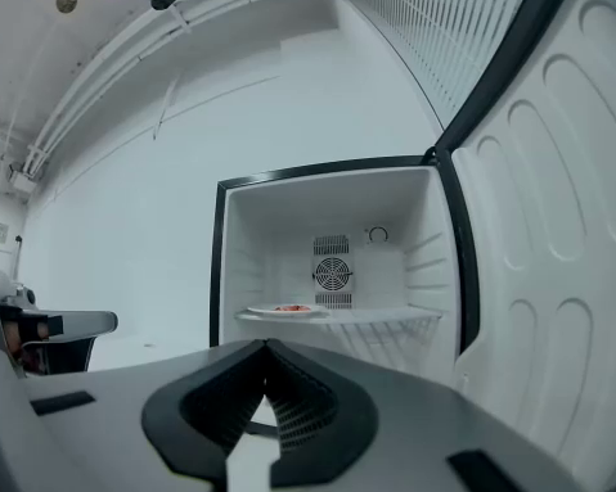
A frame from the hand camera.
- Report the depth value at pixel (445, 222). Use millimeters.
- Approx. 283 millimeters.
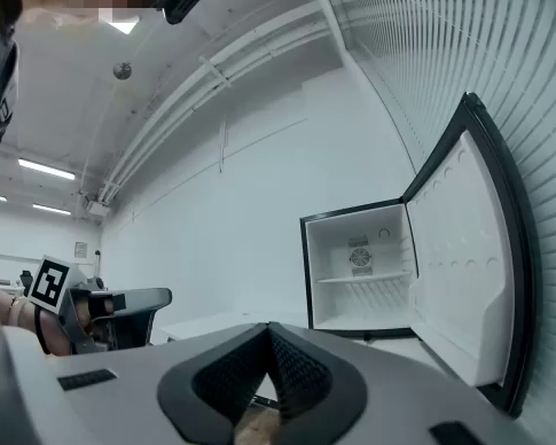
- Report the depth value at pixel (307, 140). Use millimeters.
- Approx. 1237 millimeters.
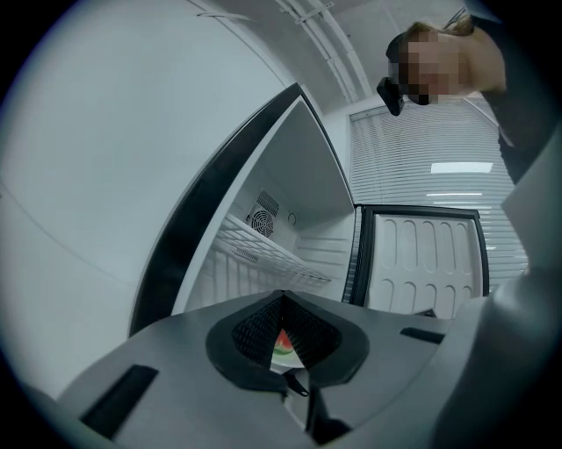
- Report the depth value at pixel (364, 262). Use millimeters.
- Approx. 322 millimeters.
